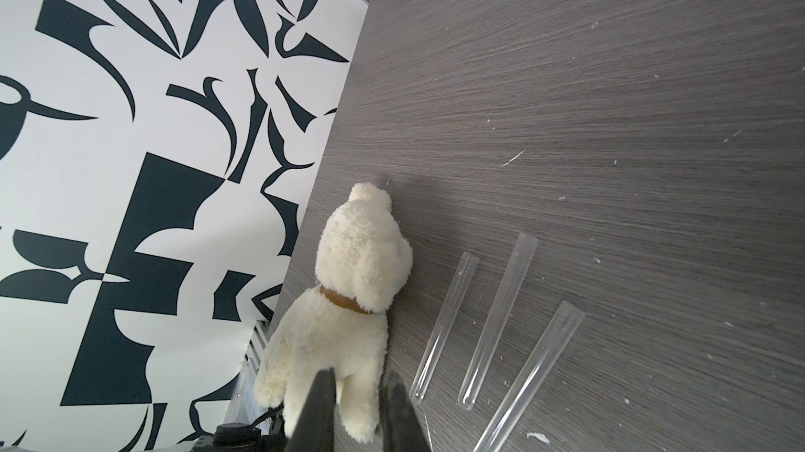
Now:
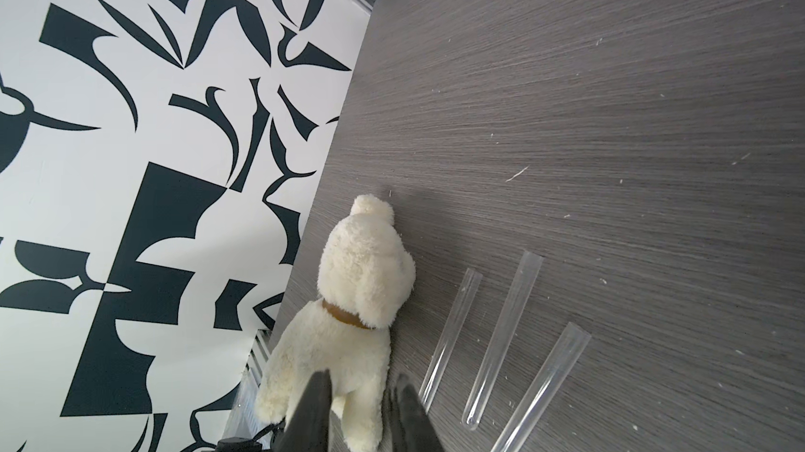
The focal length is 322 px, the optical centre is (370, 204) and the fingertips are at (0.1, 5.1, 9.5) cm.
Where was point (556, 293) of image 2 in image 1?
[550, 273]
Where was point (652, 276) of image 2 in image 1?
[644, 254]
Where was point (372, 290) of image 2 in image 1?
[369, 274]
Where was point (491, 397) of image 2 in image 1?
[486, 377]
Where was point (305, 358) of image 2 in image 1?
[303, 342]
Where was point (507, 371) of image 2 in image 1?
[502, 351]
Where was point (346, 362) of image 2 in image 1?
[344, 346]
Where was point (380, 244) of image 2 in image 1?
[377, 229]
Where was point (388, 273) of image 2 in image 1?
[385, 257]
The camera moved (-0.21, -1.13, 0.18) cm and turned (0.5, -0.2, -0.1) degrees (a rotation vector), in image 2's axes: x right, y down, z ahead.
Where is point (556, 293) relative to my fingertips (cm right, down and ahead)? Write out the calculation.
Same point in image 1: (550, 273)
Lens distortion: small, but non-square pixels can throw off triangulation
Depth: about 25.6 cm
Right of the camera: about 14.8 cm
Down from the camera: about 6.6 cm
From the fingertips = (right, down, depth) - fingertips = (14.8, 6.6, 25.6) - (0.1, 5.1, 9.5) = (14.7, 1.5, 16.1) cm
Is that point where the fingertips would close? no
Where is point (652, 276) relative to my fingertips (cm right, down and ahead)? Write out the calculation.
Same point in image 1: (644, 254)
Lens distortion: small
With the camera's turn undone = (644, 254) rotated by (-0.5, 0.2, 0.1) degrees = (646, 258)
Shift in y = 258 - 276 = -18 px
Pixels from centre = 258 - 204 = 54 px
Depth = (focal length * move down - pixels from centre * move ahead) / shift = (322 * (-1.13) - 54 * 0.18) / (-18) = (-363.86 - 9.72) / (-18) = -373.58 / (-18) = 20.8 cm
Right of the camera: about 18.3 cm
Down from the camera: about 4.4 cm
From the fingertips = (right, down, depth) - fingertips = (18.3, 4.4, 20.8) - (0.1, 5.1, 9.5) = (18.2, -0.7, 11.3) cm
Is that point where the fingertips would close? no
